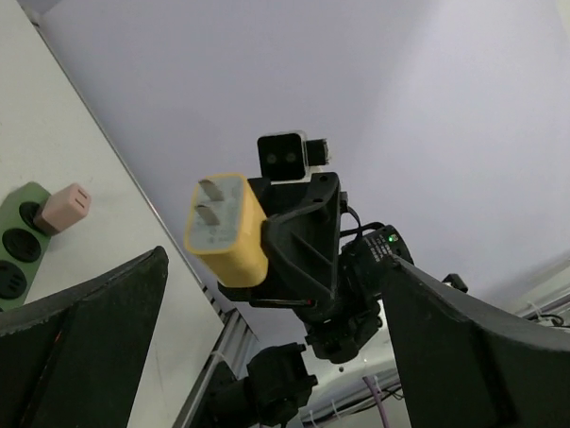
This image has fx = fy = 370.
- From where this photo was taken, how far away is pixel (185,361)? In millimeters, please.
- It's about 535 millimeters away.
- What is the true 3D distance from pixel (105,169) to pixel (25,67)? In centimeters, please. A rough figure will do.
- approx 19 centimeters
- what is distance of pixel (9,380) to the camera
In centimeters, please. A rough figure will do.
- The camera is 7 centimeters from pixel (9,380).
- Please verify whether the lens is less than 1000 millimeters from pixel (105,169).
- Yes
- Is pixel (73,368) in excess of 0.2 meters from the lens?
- No
